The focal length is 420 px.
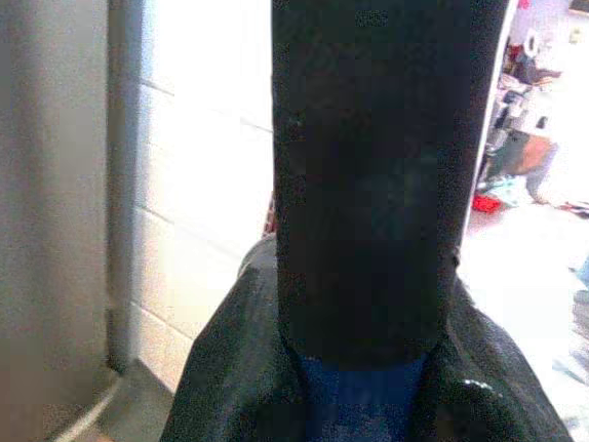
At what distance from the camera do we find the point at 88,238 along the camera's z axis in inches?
28.12

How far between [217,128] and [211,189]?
106mm

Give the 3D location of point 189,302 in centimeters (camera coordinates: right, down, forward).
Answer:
(-21.0, 16.2, 84.1)

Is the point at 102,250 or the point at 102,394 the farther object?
the point at 102,394

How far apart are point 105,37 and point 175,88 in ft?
0.422

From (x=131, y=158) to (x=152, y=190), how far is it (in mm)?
68

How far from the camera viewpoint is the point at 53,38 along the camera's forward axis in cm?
54.1

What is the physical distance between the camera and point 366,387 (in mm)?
60

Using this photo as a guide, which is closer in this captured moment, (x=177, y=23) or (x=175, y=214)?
(x=177, y=23)

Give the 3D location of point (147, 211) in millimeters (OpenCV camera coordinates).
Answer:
(-288, -18, 825)

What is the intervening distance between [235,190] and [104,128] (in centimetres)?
22.3

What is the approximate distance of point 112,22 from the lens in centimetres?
61.0

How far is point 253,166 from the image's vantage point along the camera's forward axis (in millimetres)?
656

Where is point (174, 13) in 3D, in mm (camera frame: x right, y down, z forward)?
(-187, -325, 653)

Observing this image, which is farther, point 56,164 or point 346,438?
point 56,164

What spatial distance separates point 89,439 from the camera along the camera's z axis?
897 millimetres

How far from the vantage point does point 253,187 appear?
66.8cm

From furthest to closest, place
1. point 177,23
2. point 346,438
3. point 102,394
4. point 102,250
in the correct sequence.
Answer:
point 102,394 → point 102,250 → point 177,23 → point 346,438

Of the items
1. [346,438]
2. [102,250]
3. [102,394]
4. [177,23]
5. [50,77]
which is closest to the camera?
[346,438]

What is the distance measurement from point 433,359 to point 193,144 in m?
0.695

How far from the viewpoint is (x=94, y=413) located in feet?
2.924

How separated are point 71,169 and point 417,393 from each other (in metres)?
0.681

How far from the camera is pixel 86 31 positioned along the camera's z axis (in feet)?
1.880
